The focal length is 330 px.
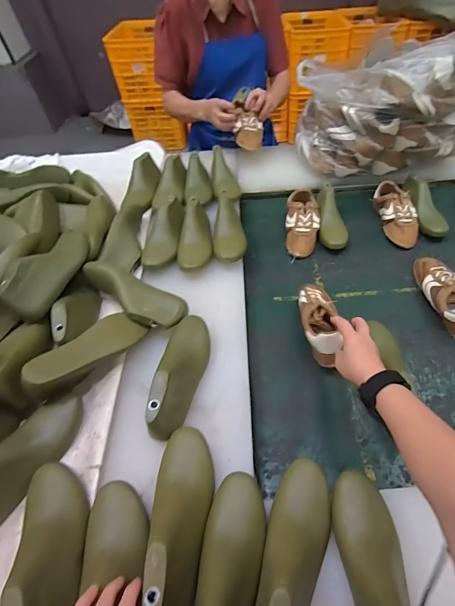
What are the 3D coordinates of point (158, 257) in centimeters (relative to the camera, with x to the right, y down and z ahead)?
(-14.9, -9.7, 78.8)

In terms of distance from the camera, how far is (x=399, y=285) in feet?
2.403

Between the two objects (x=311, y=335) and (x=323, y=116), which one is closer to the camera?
(x=311, y=335)

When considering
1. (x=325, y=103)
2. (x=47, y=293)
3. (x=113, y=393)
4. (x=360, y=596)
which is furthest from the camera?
(x=325, y=103)

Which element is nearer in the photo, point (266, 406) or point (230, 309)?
point (266, 406)

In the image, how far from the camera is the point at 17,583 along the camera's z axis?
1.174 feet

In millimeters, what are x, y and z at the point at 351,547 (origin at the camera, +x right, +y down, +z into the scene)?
(152, 298, 363)

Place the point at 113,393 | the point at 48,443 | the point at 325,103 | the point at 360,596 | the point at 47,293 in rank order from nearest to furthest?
the point at 360,596, the point at 48,443, the point at 113,393, the point at 47,293, the point at 325,103

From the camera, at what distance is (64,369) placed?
0.560m

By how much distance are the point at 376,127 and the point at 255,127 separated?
1.269ft

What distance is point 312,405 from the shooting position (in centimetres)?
57.5

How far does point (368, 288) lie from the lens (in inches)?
29.32

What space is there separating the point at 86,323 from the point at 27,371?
0.156 meters

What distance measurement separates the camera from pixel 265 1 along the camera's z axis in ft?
3.995

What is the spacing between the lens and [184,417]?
0.529 meters

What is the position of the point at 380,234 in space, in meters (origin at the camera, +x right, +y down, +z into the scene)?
(0.417, -0.179, 0.866)

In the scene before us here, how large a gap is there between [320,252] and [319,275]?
88 millimetres

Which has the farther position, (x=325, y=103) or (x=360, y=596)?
(x=325, y=103)

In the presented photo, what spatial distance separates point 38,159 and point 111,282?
0.805 m

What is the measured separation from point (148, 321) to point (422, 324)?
0.563 m

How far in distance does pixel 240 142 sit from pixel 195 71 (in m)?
0.387

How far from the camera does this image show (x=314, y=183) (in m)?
1.010

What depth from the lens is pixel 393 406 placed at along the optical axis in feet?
1.157
